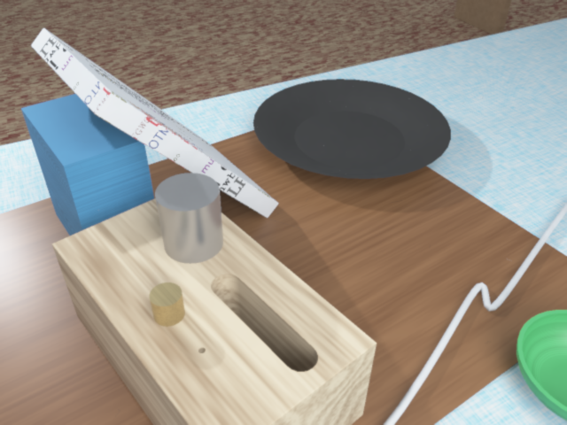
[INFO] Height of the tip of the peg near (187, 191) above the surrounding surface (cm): 4.5 cm
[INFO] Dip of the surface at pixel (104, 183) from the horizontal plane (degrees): 90 degrees
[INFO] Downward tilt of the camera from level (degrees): 39 degrees
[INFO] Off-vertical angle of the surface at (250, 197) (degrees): 0 degrees
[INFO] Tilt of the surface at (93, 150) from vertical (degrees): 90 degrees
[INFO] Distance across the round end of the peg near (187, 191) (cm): 4.1 cm
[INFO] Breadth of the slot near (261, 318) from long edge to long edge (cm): 2.0 cm
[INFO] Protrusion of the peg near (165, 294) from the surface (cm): 1.8 cm
